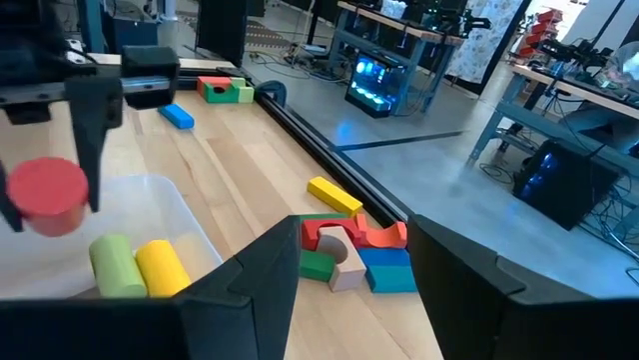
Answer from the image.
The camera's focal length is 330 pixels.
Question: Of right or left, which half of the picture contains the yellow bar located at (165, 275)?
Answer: left

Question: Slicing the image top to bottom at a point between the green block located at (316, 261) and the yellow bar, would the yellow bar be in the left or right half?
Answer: left

